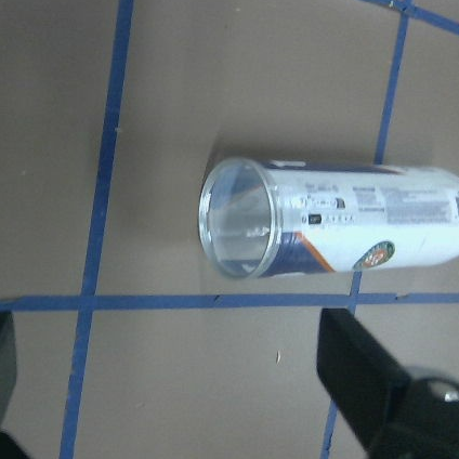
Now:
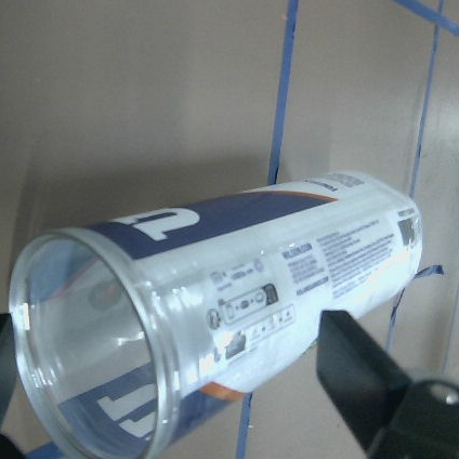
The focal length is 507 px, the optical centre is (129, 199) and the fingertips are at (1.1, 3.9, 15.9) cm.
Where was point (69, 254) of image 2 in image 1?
[237, 174]
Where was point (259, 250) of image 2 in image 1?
[337, 182]
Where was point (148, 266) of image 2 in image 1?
[274, 173]
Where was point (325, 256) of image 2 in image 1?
[384, 197]
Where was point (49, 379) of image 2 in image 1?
[213, 237]
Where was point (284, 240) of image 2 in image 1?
[355, 182]
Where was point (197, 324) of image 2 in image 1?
[295, 202]
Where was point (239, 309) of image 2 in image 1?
[319, 203]
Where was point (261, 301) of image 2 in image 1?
[333, 204]
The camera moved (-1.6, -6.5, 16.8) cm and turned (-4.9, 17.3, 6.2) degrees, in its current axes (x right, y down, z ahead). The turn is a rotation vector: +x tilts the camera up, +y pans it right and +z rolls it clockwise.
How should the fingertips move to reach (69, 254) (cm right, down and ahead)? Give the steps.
Match in image 1: (237, 174)
Lens distortion: small
Without the rotation = (237, 174) rotated by (4.9, -17.3, -6.2) degrees = (77, 128)
Parallax in y = 128 - 254 = -126 px
Pixels from centre = 128 - 199 = -71 px
Depth = (focal length · move down - pixels from centre · move ahead) / parallax = (507 · (-6.5) - (-71) · 16.8) / (-126) = (-3295.5 - (-1192.8)) / (-126) = -2102.7 / (-126) = 16.7 cm
Right of the camera = (x - centre x) · depth / focal length = (69 - 129) · 16.7 / 507 = -2.0 cm
Down from the camera = (y - centre y) · depth / focal length = (254 - 199) · 16.7 / 507 = 1.8 cm
Offset = (right, down, depth) - fingertips = (-2.0, 1.8, 16.7) - (1.1, 3.9, 15.9) = (-3.1, -2.1, 0.8) cm
Between the fingers? no
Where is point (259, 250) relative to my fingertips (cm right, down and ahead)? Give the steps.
Match in image 1: (337, 182)
Lens distortion: small
Without the rotation = (337, 182) rotated by (4.9, -17.3, -6.2) degrees = (169, 128)
Parallax in y = 128 - 250 = -122 px
Pixels from centre = 128 - 199 = -71 px
Depth = (focal length · move down - pixels from centre · move ahead) / parallax = (507 · (-6.5) - (-71) · 16.8) / (-122) = (-3295.5 - (-1192.8)) / (-122) = -2102.7 / (-122) = 17.2 cm
Right of the camera = (x - centre x) · depth / focal length = (259 - 129) · 17.2 / 507 = 4.4 cm
Down from the camera = (y - centre y) · depth / focal length = (250 - 199) · 17.2 / 507 = 1.7 cm
Offset = (right, down, depth) - fingertips = (4.4, 1.7, 17.2) - (1.1, 3.9, 15.9) = (3.3, -2.2, 1.3) cm
Between the fingers? no
